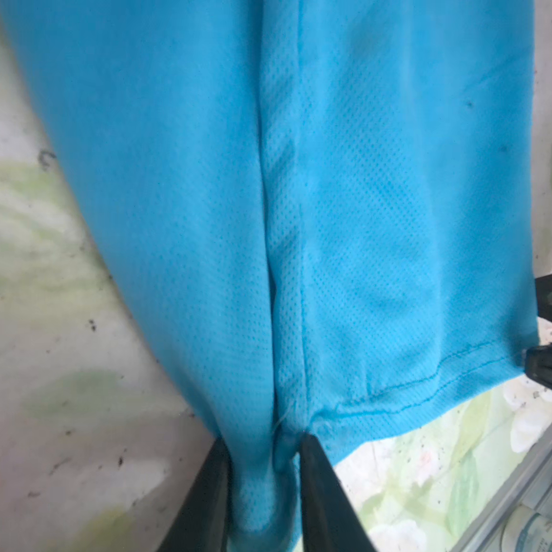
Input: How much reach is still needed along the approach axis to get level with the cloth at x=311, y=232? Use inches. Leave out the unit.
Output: 1
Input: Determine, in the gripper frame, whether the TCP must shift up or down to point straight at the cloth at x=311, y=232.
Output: up
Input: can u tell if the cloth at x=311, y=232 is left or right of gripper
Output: right
